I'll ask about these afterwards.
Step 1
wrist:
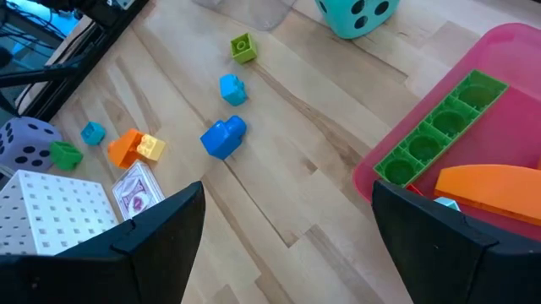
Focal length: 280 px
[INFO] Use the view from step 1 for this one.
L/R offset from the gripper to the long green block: 14 centimetres right
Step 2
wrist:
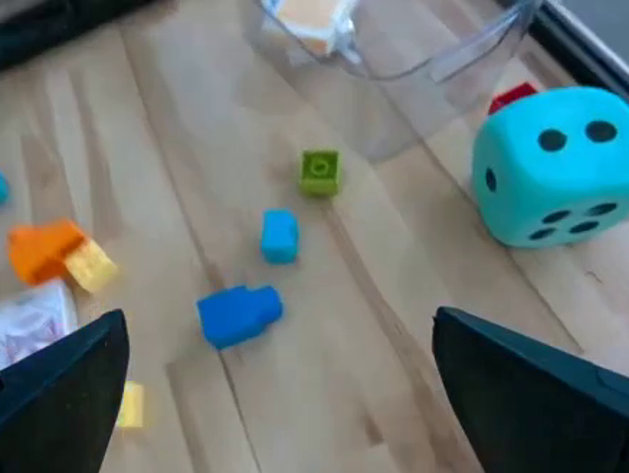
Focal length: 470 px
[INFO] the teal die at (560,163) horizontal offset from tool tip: 18 centimetres right
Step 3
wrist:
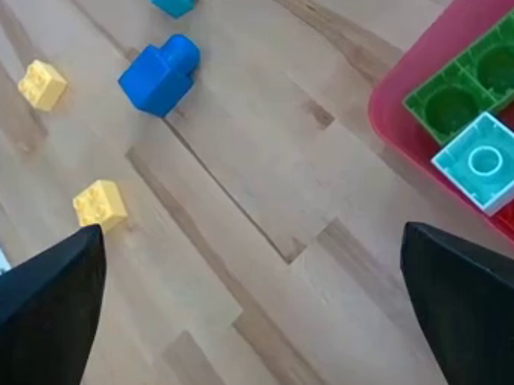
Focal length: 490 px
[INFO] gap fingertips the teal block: 15 centimetres
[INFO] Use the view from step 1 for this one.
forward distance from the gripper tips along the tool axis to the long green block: 14 centimetres
